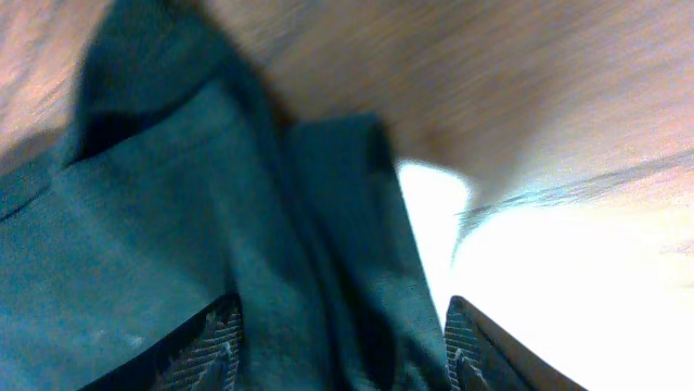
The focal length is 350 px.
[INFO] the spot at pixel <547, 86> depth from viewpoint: 2.8 inches
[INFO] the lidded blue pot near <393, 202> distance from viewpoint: No lidded blue pot in view
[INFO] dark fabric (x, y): <217, 217>
